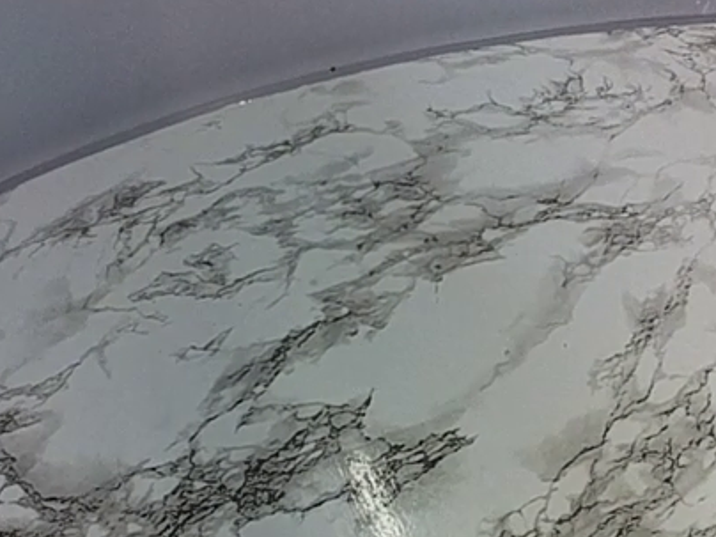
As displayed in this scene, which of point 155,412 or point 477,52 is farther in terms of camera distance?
point 477,52

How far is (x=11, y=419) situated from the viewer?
30.8 centimetres

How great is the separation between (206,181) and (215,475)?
21.2 cm

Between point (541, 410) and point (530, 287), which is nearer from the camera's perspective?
point (541, 410)

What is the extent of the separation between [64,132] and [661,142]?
0.481 metres

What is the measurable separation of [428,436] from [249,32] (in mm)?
345

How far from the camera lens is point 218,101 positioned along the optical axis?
0.471 metres

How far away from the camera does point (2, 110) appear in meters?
0.415

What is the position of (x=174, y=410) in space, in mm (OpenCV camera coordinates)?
(-100, 74, 307)

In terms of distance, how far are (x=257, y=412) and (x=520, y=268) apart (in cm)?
17.5

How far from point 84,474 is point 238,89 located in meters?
0.324

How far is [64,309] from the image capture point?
1.160 ft

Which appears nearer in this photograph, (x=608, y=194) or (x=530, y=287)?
(x=530, y=287)

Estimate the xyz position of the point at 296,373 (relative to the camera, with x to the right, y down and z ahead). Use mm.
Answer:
(-33, 55, 317)

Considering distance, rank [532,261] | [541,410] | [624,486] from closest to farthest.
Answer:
1. [624,486]
2. [541,410]
3. [532,261]

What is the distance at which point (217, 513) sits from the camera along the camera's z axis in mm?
272

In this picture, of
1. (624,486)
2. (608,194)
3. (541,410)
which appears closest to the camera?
(624,486)

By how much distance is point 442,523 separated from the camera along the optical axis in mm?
262

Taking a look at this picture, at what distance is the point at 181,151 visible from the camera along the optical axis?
437 millimetres

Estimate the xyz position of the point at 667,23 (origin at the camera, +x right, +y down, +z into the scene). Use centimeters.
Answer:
(32.1, -27.4, 55.1)

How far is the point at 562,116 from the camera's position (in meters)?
0.443

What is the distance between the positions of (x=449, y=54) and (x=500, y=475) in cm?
36.9

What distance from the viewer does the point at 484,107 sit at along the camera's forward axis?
45.1 centimetres
